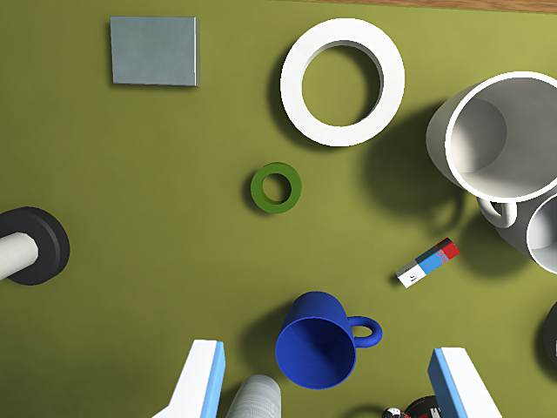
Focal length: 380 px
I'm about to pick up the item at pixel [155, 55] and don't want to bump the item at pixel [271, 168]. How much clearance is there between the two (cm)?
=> 10 cm.
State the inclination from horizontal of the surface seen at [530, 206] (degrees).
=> 89°.
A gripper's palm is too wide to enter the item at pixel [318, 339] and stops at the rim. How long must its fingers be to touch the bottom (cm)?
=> 7 cm.
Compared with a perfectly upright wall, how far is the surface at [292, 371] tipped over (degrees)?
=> 3°.
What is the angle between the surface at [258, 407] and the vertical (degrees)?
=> 2°.
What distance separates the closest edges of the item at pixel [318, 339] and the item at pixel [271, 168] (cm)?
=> 9 cm.
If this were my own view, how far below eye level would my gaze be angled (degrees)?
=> 76°.
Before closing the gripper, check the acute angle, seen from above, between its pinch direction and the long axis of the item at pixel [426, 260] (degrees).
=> 40°.
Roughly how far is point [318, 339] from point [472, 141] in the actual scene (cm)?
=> 26 cm.
